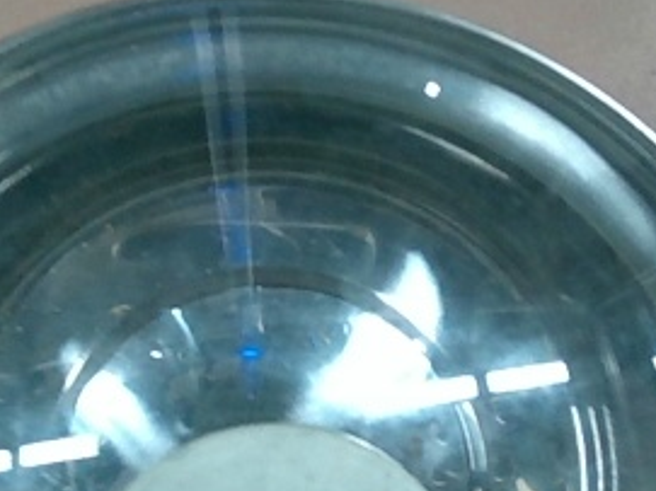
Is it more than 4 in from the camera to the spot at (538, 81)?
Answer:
Yes.
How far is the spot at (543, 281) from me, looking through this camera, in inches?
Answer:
Approximately 7.3 in.
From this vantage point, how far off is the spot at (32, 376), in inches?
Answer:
Roughly 7.3 in from the viewpoint.
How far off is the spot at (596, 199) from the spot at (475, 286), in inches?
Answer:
Around 1.1 in.
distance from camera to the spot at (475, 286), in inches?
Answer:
About 7.4 in.
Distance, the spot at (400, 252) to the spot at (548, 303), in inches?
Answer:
1.2 in or so.
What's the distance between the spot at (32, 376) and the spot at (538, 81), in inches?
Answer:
The distance is about 4.5 in.
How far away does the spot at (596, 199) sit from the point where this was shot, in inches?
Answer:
7.1 in.
